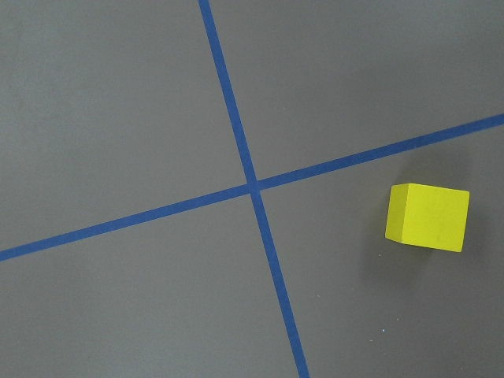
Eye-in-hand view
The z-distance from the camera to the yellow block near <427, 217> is 11.8 in.
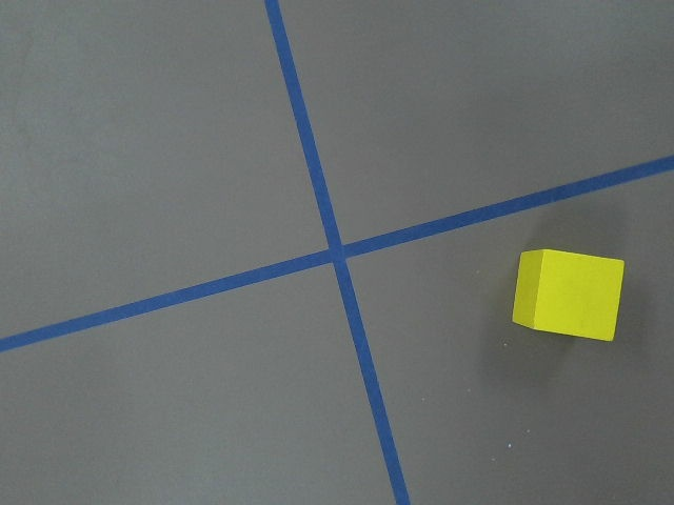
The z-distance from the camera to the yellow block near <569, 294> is 11.9 in.
